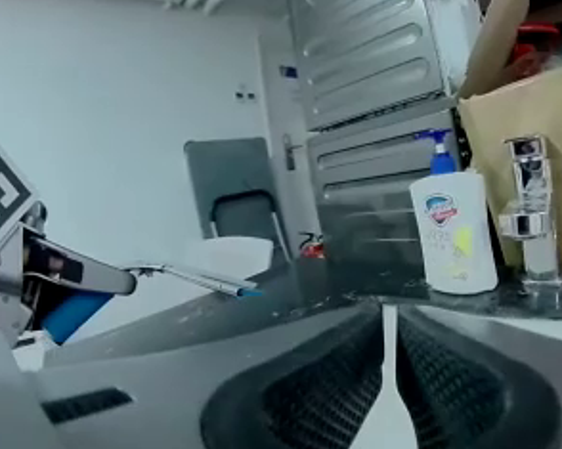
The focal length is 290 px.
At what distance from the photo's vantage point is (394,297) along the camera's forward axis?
36.7cm

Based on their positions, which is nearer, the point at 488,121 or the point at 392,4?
the point at 488,121

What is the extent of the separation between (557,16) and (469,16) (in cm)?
170.2

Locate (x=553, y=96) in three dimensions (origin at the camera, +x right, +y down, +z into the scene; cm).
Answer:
(29.3, -13.4, 20.0)

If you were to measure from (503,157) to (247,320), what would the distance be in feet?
1.338

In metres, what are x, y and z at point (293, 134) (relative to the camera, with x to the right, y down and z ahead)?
(0.093, -0.866, 2.783)

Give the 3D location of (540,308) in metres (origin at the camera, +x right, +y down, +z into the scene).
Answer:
(0.254, 0.105, 0.221)

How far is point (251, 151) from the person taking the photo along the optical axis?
7.670 feet

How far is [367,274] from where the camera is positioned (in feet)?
1.560

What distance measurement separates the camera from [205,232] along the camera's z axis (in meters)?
2.123

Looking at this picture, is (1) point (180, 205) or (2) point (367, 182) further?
(1) point (180, 205)

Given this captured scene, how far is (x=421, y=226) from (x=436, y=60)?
0.477 metres

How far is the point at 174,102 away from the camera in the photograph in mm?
2138

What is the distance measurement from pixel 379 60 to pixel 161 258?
190.9cm

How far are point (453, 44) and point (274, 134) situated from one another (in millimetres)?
2221

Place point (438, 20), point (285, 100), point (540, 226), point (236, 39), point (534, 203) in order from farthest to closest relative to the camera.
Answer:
point (285, 100), point (236, 39), point (438, 20), point (534, 203), point (540, 226)

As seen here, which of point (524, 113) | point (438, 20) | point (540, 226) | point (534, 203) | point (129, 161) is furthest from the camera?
point (129, 161)

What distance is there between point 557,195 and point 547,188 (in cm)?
6.4

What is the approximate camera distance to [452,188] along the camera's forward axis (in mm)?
278

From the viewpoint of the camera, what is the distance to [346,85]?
74.6cm

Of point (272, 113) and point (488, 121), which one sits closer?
point (488, 121)

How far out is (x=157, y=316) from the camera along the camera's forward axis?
496 mm

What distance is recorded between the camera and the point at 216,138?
7.666 feet
